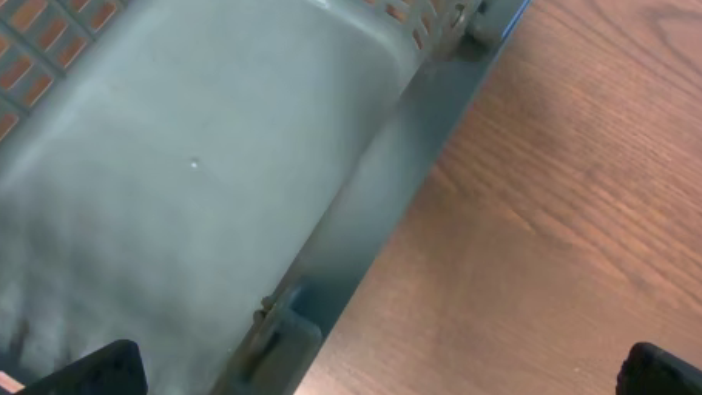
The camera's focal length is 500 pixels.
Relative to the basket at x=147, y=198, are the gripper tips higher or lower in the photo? Lower.
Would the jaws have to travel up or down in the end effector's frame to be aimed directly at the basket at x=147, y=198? Down.
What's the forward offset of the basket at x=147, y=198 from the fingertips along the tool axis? ~28.1 centimetres.
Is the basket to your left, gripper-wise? Yes.
